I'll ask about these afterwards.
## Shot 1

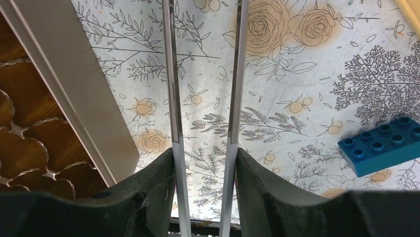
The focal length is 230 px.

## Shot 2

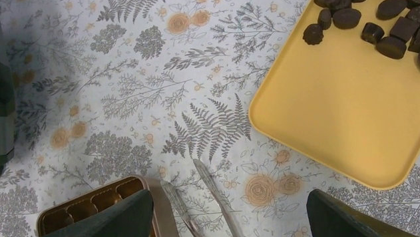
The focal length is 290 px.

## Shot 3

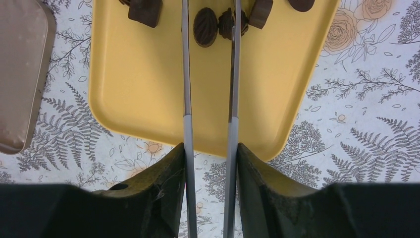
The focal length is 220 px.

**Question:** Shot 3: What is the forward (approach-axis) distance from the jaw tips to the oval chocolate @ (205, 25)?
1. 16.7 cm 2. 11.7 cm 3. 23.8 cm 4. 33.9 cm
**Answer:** 2. 11.7 cm

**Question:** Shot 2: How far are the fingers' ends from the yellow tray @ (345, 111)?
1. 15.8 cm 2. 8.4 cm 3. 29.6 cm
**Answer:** 3. 29.6 cm

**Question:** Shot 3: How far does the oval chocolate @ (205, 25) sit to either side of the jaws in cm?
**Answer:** Left: 0.6 cm

